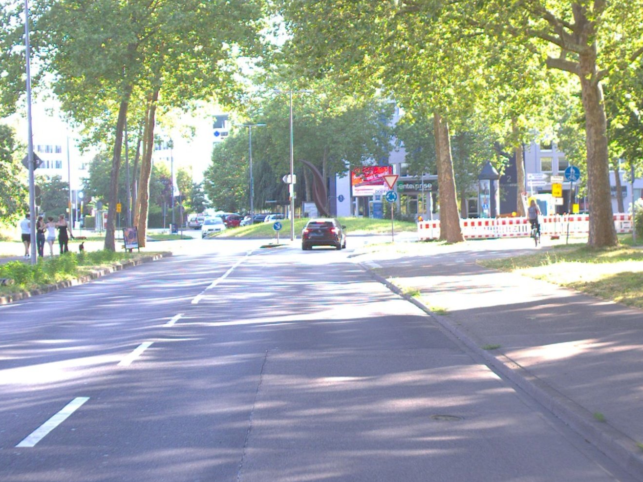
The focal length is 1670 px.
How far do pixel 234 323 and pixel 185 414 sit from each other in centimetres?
1132

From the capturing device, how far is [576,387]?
47.1ft

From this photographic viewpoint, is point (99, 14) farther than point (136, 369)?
Yes

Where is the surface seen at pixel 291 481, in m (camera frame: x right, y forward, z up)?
(-0.17, 9.62, -1.37)

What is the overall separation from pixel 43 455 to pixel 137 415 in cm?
236

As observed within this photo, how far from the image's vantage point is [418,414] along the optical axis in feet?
42.7

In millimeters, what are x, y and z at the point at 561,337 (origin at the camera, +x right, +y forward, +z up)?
(2819, 19690, -1126)

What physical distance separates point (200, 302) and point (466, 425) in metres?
17.2

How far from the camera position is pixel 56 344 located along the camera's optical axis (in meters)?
20.2

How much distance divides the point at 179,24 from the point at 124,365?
166ft

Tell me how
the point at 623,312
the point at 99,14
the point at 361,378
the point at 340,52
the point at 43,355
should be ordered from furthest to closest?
the point at 99,14 → the point at 340,52 → the point at 623,312 → the point at 43,355 → the point at 361,378

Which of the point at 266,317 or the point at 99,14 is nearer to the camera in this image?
the point at 266,317

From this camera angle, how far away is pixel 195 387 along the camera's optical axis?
1481cm

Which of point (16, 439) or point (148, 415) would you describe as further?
point (148, 415)

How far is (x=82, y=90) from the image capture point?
2497 inches

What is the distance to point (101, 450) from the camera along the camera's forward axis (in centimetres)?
1063

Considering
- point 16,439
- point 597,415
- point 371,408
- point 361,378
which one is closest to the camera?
point 16,439

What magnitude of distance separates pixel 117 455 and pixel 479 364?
24.4ft

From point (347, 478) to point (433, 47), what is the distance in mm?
32846

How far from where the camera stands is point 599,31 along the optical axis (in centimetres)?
4643

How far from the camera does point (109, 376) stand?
15.7 m

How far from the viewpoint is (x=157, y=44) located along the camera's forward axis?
64.8m

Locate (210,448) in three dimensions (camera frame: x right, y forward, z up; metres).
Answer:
(-0.71, 10.73, -1.32)
